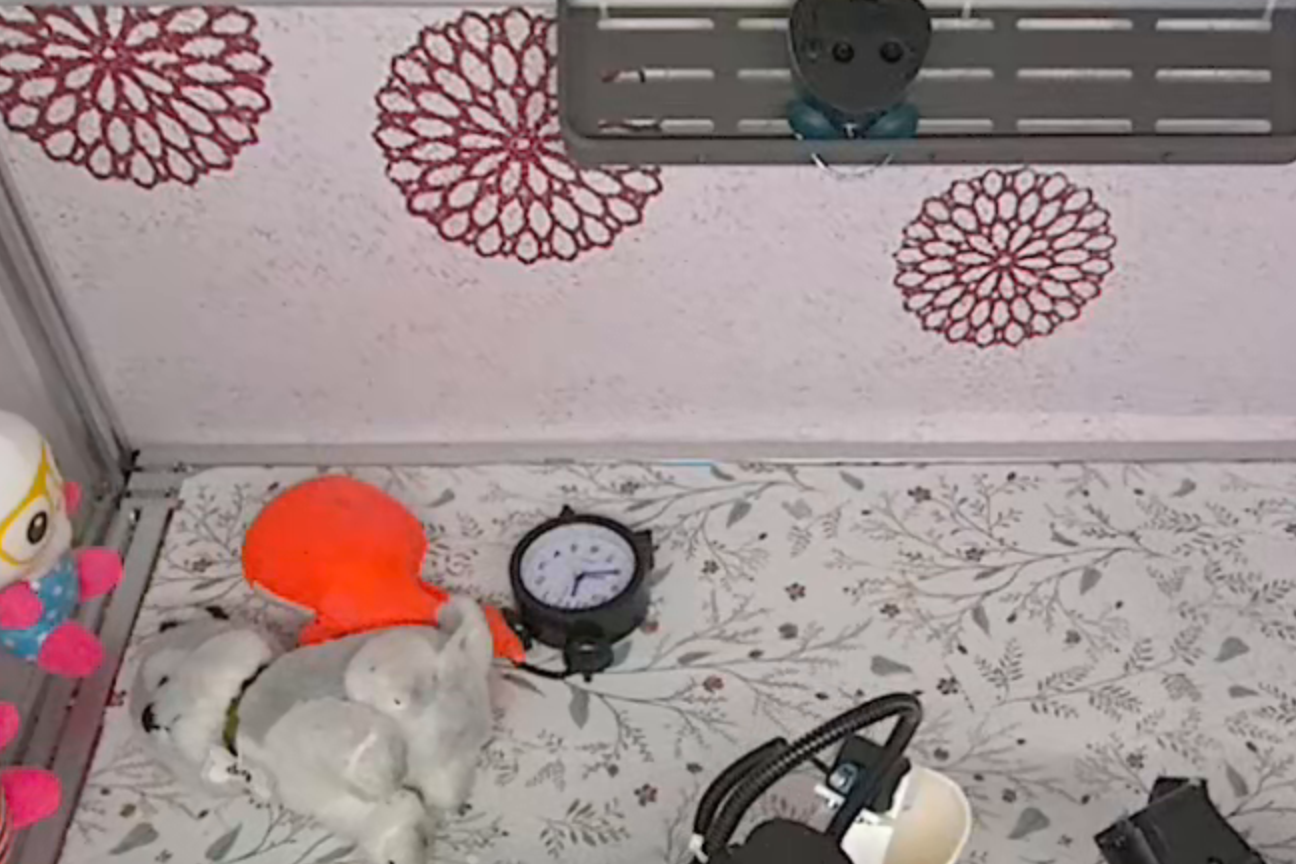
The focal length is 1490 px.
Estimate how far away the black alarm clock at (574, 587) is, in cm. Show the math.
Edge pixels: (508, 559), (641, 615)
True size: about 11.2 cm
Size in the image = sqrt((641 - 508)^2 + (615 - 559)^2) = 144 px
Distance from the camera = focal length * true size / size in the image = 1490 * 11.2 / 144 = 115.9 cm
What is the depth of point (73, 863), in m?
1.002
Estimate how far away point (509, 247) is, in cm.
113.3
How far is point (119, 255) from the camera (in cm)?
112.0
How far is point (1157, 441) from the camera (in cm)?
128.0
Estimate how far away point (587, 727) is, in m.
1.075
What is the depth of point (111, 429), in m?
1.248
